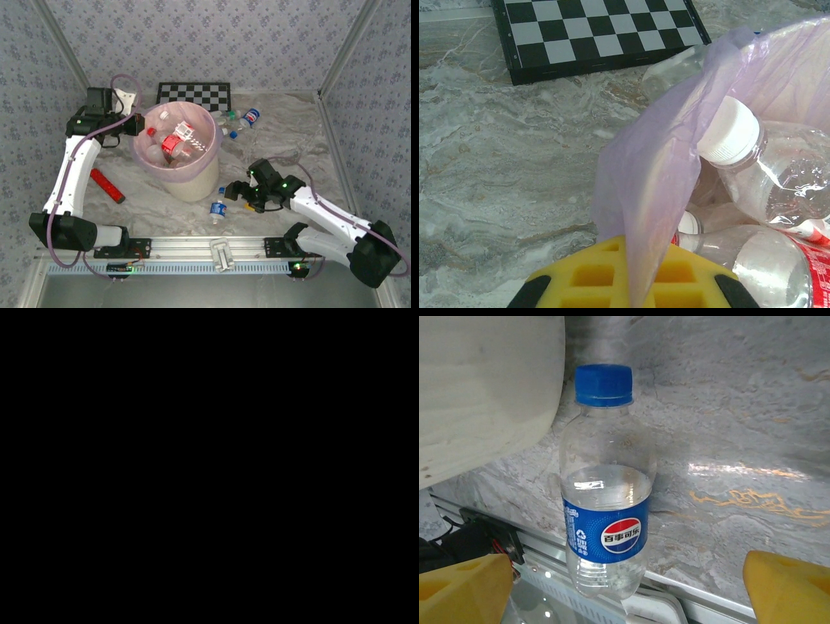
> In this image, which is closer: point [745, 465] or point [726, 592]?
(A) point [726, 592]
(B) point [745, 465]
(B)
> Distance, point [455, 364] to point [557, 548]?
(A) 0.450 m
(B) 0.253 m
(B)
> Find the distance between the bin wall at [483, 386] and the camera.
(A) 0.068 m
(B) 0.021 m
(C) 0.038 m
(D) 0.124 m
(D)
> Give the depth of point [462, 453] relative to the camera.
(A) 0.093 m
(B) 0.312 m
(C) 0.208 m
(D) 0.139 m
(D)
> Is point [747, 522] out past 0.061 m from the camera?
(A) No
(B) Yes
(B)
> Depth to point [812, 527], please.
(A) 0.059 m
(B) 0.129 m
(B)
> Distance of point [557, 548] from the lens?
(A) 0.124 m
(B) 0.315 m
(C) 0.078 m
(D) 0.197 m
(B)
